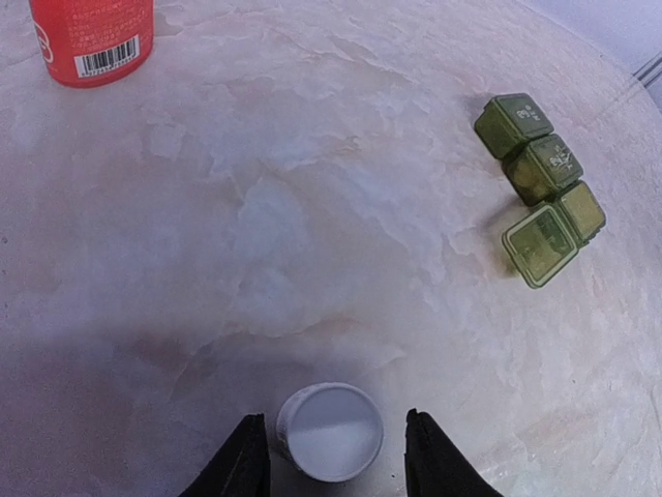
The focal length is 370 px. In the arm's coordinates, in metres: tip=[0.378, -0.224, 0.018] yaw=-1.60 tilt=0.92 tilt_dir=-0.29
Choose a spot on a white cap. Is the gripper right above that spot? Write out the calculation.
White cap: pixel (329, 431)
Where the gripper would land: (336, 429)
Error right in the image ≈ -0.005 m
Error up in the image ≈ 0.001 m
Image right, in the arm's axes = (cos(yaw), sin(yaw)) = (cos(-1.60), sin(-1.60)) = (-0.029, -1.000)
Image up, in the arm's axes = (-sin(yaw), cos(yaw)) = (1.000, -0.029)
Move = error right × image right + error up × image up = -0.005 × (-0.029, -1.000) + 0.001 × (1.000, -0.029) = (0.001, 0.005) m
Target = tip + move = (0.378, -0.224) + (0.001, 0.005) = (0.379, -0.219) m
Length of the move = √(0.001² + 0.005²) = 0.005 m
Lined up (within 0.02 m)? 0.005 < 0.02, so yes
